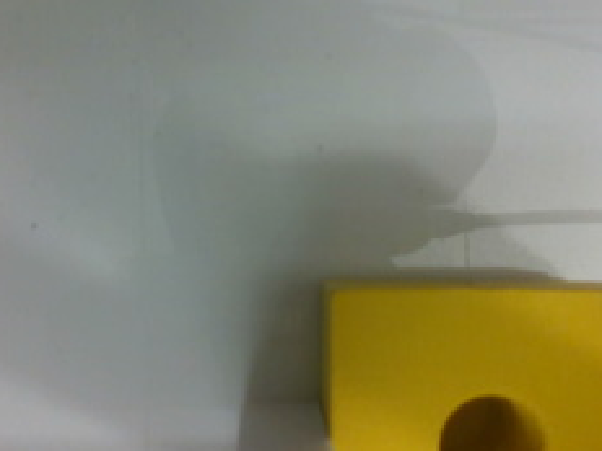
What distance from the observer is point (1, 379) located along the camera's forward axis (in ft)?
0.488

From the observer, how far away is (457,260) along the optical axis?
0.154 metres

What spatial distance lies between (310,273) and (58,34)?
0.214ft

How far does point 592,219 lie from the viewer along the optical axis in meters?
0.156

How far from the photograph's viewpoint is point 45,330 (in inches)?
5.87

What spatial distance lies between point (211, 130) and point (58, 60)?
1.23 inches

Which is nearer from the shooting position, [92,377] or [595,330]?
[595,330]

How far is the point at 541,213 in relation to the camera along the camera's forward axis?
0.155 m

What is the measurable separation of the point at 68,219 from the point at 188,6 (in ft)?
0.151

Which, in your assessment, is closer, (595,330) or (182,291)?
(595,330)

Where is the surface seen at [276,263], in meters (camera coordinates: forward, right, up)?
(0.152, -0.005, -0.007)

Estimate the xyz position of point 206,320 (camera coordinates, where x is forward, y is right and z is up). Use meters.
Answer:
(0.151, -0.018, -0.018)

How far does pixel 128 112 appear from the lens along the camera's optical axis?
0.491 feet

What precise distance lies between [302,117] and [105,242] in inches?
1.74

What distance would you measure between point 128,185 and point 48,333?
3.2 centimetres

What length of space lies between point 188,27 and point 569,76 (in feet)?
0.242

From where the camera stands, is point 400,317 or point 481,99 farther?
point 481,99

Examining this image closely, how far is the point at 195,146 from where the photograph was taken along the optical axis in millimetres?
151

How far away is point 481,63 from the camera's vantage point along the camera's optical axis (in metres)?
0.154

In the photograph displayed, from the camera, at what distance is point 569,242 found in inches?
6.13

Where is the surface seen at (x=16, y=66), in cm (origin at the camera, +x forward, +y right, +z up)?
(14.8, -5.3, 3.0)
